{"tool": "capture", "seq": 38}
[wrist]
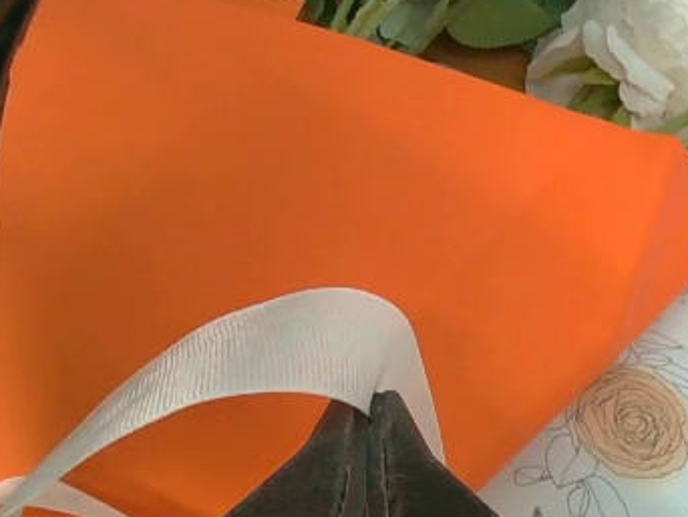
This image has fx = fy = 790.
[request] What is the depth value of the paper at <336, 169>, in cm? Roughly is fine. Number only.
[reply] 22
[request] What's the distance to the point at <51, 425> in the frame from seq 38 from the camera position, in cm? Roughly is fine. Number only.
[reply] 19
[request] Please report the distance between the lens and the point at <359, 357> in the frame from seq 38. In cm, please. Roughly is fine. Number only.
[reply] 14
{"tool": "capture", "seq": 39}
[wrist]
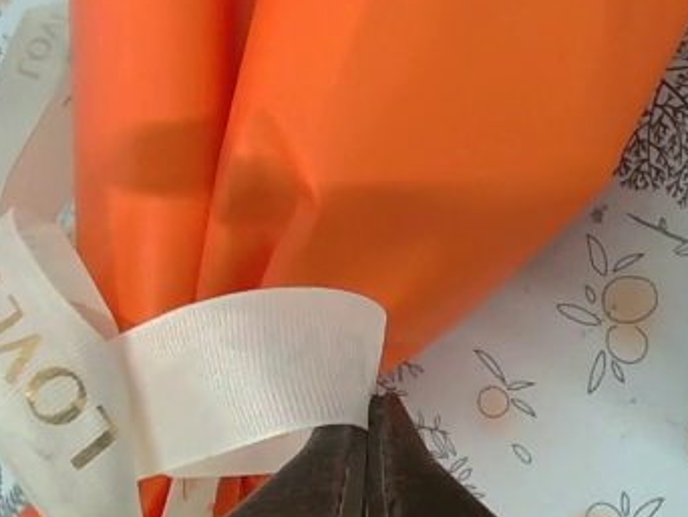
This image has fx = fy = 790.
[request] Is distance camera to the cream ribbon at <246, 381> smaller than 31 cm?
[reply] Yes.
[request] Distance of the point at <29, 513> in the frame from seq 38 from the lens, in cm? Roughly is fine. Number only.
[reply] 18
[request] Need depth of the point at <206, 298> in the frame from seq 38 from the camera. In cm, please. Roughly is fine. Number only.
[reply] 20
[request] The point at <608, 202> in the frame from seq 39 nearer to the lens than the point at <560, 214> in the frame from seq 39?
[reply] No.
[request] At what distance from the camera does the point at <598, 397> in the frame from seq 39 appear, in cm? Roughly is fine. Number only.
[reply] 18
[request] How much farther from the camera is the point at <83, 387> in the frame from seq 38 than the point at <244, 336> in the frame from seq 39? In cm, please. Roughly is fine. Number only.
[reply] 6
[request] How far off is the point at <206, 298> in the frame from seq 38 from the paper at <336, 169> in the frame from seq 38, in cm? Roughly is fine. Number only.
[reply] 5
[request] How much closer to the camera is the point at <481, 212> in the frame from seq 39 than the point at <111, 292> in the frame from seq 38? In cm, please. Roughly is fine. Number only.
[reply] 5
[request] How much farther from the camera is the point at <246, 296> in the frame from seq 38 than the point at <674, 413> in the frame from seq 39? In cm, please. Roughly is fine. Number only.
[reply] 3
